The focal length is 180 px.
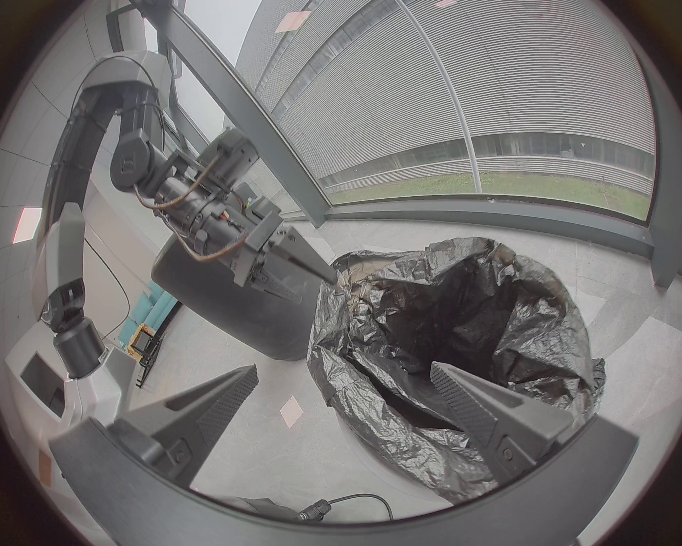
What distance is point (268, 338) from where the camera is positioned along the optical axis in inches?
16.68

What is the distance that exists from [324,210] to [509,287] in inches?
41.40

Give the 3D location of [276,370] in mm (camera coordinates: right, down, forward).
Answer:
(-210, 319, 540)

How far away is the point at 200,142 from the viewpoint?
146.5 cm

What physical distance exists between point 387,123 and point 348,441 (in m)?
0.88

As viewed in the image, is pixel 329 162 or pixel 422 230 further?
pixel 329 162

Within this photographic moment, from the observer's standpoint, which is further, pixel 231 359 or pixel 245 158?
pixel 231 359

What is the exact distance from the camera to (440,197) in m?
0.56

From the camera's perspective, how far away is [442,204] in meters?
0.54

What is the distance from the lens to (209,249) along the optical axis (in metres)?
0.16

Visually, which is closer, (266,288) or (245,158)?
(245,158)

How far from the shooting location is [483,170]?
1.317ft

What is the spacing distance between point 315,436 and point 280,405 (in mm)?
160

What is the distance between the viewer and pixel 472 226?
1.534ft

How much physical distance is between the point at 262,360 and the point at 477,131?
3.265 feet

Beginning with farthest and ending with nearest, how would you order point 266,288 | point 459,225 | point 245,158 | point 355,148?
point 355,148, point 459,225, point 266,288, point 245,158

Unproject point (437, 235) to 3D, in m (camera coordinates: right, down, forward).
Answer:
(0.308, -0.120, 0.529)

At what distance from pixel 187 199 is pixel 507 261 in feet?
1.08

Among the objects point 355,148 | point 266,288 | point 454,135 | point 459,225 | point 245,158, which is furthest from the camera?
point 355,148

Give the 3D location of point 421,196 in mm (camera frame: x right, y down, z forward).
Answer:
(307, -288, 623)

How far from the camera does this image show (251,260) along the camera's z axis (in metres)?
0.16

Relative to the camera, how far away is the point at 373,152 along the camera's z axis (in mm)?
624

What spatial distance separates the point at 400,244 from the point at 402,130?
1.255 feet
